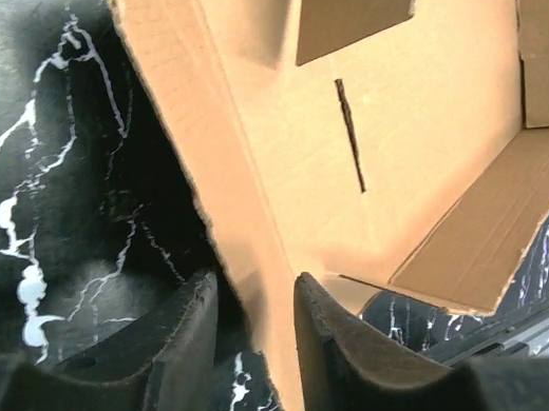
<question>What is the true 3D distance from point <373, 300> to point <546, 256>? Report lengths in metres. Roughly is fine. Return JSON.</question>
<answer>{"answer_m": 0.37}</answer>
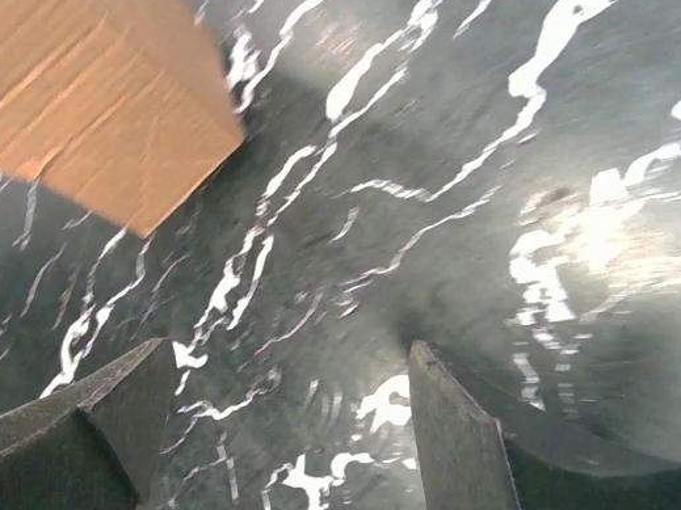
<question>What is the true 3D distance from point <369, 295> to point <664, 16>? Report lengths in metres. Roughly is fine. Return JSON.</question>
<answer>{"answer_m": 0.13}</answer>
